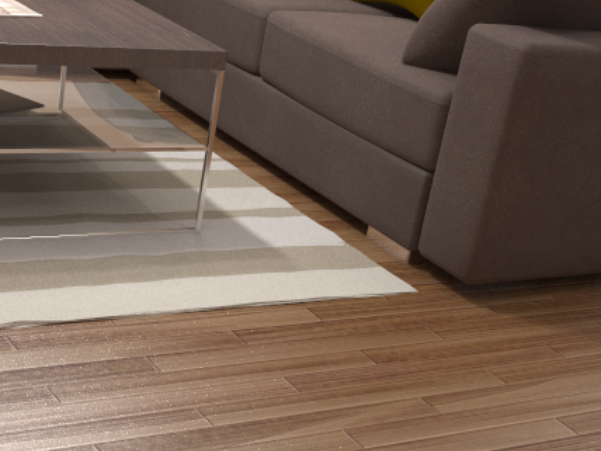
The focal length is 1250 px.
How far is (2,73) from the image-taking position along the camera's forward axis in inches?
160

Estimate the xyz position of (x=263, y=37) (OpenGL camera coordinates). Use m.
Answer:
(-0.13, 0.66, -4.47)

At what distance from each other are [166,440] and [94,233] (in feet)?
3.72

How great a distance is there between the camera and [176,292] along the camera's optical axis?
3.31 m

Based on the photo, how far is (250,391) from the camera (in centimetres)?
287

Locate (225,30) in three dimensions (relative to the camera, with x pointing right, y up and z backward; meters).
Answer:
(-0.28, 0.71, -4.63)

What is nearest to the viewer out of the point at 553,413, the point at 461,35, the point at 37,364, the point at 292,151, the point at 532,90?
the point at 37,364

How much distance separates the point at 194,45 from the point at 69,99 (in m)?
0.55

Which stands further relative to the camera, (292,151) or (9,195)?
(292,151)

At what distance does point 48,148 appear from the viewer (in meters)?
3.42

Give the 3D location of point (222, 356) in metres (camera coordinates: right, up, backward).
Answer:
(-0.19, -0.32, -3.01)

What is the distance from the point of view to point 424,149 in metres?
3.73

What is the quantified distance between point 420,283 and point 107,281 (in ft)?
3.18

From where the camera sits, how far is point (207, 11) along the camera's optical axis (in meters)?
4.74

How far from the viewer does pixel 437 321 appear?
11.4 ft

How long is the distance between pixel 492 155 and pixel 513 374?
2.09 feet

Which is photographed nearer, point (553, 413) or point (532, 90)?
point (553, 413)

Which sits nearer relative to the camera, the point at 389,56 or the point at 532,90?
the point at 532,90

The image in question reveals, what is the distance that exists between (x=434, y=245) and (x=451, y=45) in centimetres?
60

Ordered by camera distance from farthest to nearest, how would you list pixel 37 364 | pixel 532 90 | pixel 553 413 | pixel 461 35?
pixel 461 35, pixel 532 90, pixel 553 413, pixel 37 364

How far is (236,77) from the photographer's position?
15.1 ft

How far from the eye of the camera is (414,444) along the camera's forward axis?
2763mm

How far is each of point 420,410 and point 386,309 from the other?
1.93 feet
